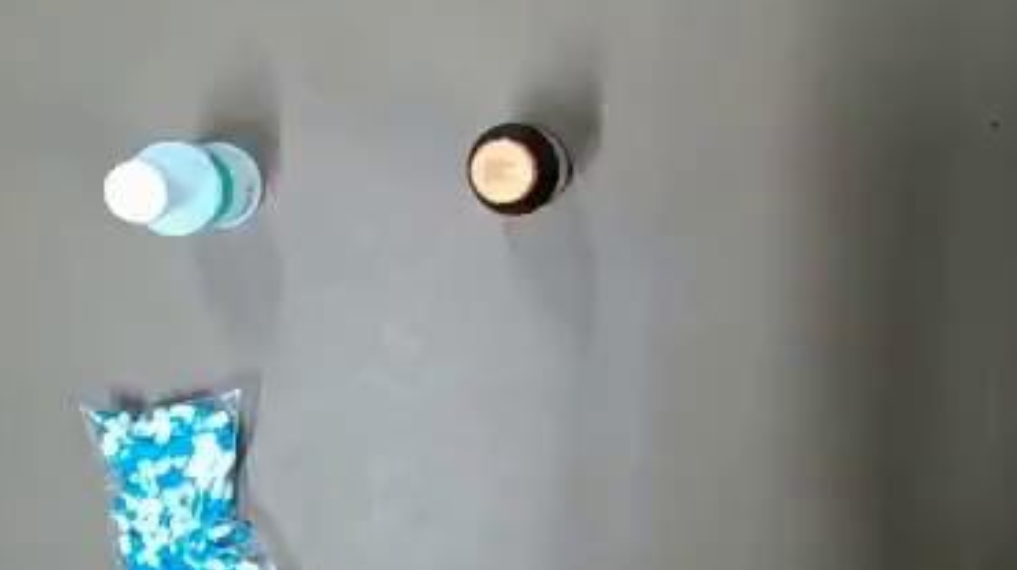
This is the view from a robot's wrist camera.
### Which way should the white bottle seen at (179, 190) slide to reach the farther side edge of the photo, left or right?
right

### Rotate this image 180 degrees: would the white bottle seen at (179, 190) then appear lower than the blue-speckled pill packet seen at (193, 560)?
yes

### To move the white bottle seen at (179, 190) to the centre of the picture, should it be slid left or right?
right

